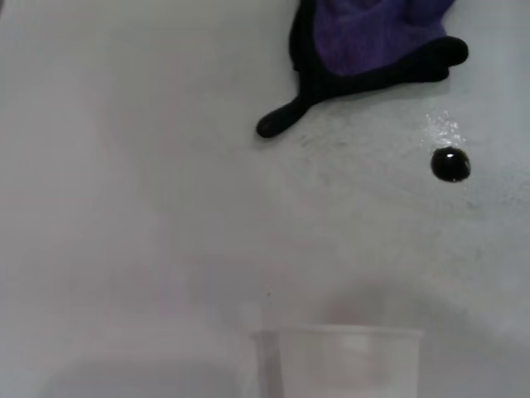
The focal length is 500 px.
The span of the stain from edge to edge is 24 mm.
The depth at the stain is 330 mm.
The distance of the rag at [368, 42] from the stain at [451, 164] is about 103 mm.
